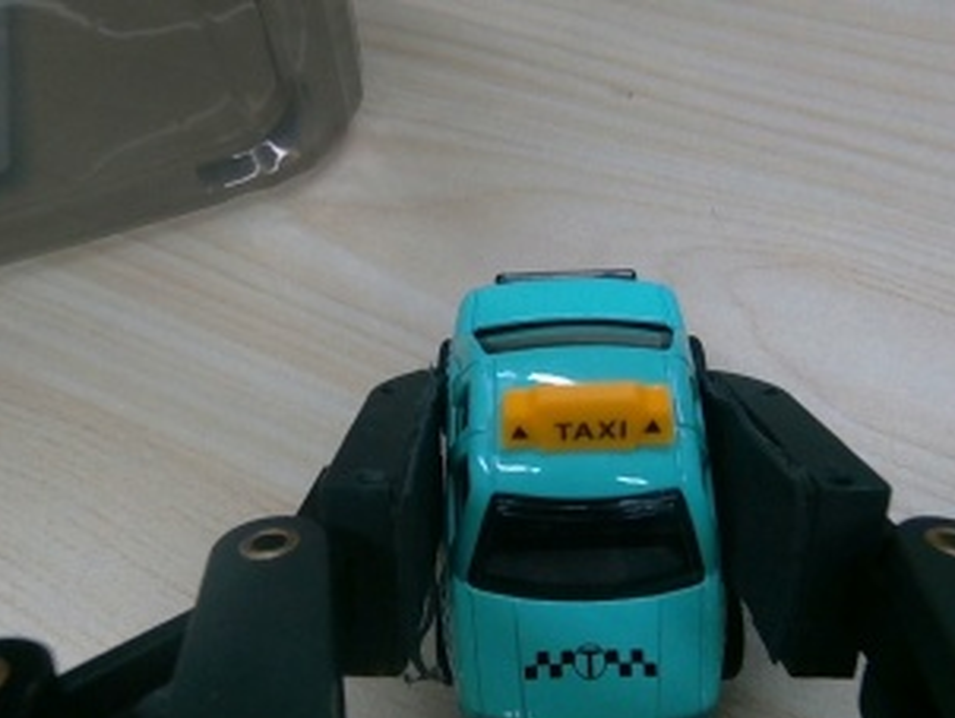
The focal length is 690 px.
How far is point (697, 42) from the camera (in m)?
0.16
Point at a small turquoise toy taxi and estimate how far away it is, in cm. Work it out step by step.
Pixel: (580, 507)
Edges: (446, 514), (712, 499)
Size in pixels = sqrt((712 - 446)**2 + (514 - 499)**2) = 266 px
Physical size ~ 2.8 cm
Distance from the camera = focal length * physical size / size in pixels = 690 * 2.8 / 266 = 7.3 cm
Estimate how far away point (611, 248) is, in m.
0.14
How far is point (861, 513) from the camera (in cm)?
6.4
